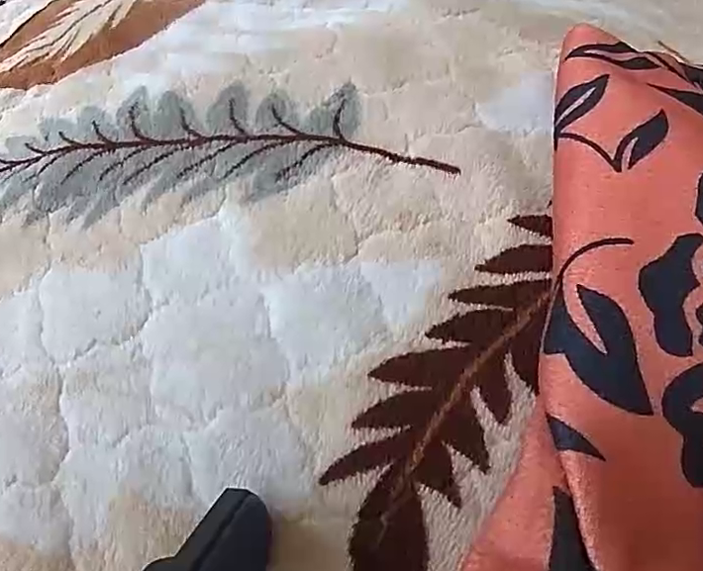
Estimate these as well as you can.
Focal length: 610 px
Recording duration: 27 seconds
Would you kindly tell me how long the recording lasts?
27 seconds

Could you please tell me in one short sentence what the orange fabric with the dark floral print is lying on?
The orange fabric is lying on the cream leaf-patterned blanket.

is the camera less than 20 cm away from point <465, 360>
Yep

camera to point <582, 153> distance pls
Depth: 13.4 cm.

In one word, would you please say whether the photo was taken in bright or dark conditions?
Bright

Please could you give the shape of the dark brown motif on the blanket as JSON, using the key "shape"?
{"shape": "leaf"}

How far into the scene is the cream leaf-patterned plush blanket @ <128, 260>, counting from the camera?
16.4 cm, roughly.

